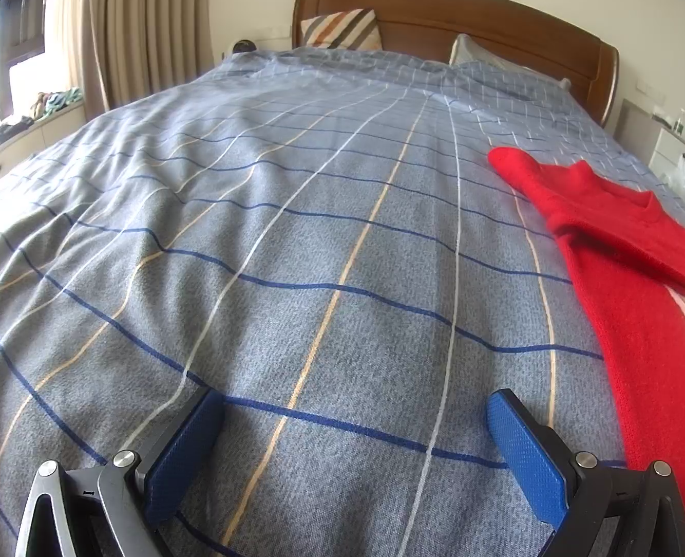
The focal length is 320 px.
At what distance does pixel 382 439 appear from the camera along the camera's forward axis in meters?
0.08

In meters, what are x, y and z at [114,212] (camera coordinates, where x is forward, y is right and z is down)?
(0.171, -0.154, -0.048)

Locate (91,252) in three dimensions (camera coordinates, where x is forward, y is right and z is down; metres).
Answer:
(0.140, -0.145, -0.018)

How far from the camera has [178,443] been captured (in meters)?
0.07

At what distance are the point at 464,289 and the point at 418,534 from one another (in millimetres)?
100

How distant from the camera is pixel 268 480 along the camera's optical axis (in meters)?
0.07

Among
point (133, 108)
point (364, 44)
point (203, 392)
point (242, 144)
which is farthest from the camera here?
point (364, 44)

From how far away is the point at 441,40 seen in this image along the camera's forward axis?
1178 millimetres

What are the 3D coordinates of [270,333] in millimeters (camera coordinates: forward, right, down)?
(108, -25, 19)

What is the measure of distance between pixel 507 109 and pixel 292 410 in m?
0.98

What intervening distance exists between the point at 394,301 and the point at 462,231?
74mm

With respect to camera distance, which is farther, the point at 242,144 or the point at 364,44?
the point at 364,44

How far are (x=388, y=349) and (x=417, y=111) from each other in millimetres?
436

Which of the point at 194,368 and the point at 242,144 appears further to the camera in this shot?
the point at 242,144

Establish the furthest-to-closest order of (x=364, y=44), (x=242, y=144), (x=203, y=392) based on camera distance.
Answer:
(x=364, y=44) > (x=242, y=144) > (x=203, y=392)

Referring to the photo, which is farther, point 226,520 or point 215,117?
point 215,117

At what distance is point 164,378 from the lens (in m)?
0.09

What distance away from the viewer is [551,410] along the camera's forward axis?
0.280 feet

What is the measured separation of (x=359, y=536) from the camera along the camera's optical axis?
0.06 metres

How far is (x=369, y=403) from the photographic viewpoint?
89 millimetres

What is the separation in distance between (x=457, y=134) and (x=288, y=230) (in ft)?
0.95

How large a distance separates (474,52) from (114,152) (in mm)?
1478

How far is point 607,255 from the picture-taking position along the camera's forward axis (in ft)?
0.50
